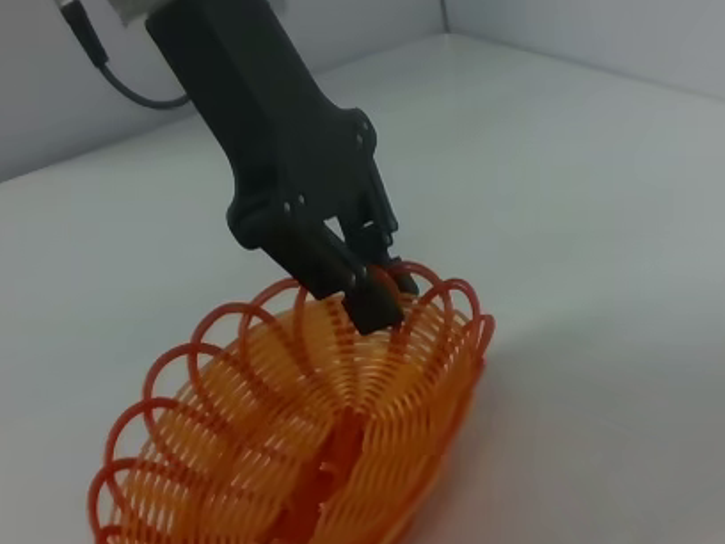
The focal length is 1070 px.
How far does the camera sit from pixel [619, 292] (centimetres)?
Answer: about 47.2 cm
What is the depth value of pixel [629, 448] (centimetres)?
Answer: about 37.4 cm
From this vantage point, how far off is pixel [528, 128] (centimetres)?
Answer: about 67.7 cm
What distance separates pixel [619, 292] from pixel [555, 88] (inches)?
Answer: about 11.7 in
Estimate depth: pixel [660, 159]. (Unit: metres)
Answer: about 0.592 m
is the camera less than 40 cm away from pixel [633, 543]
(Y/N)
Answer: Y
